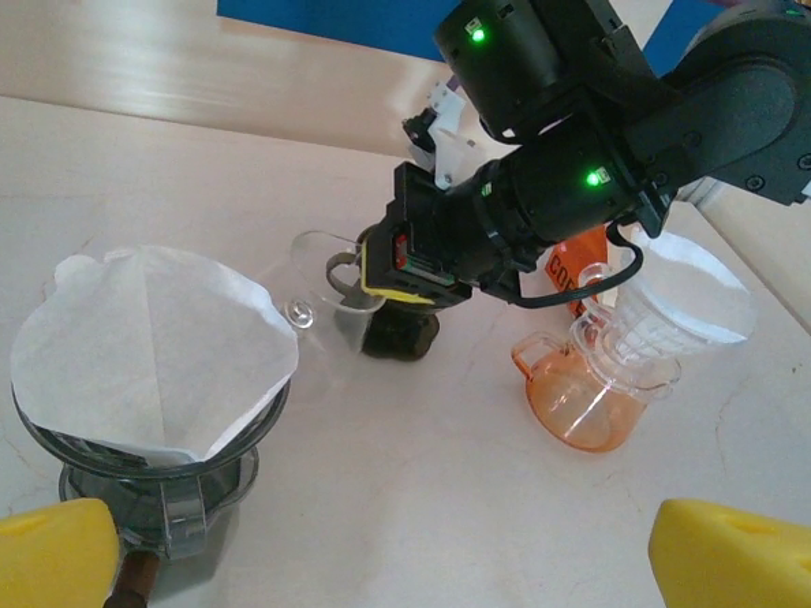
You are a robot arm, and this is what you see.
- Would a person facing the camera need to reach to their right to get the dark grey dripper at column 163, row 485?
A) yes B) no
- A
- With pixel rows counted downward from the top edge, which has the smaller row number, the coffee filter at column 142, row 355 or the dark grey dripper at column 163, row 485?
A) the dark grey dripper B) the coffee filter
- B
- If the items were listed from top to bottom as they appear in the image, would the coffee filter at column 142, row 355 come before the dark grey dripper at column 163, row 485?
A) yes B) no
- A
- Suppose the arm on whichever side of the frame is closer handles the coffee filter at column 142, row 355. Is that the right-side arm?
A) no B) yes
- A
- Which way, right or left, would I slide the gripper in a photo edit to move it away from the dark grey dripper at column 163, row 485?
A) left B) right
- B
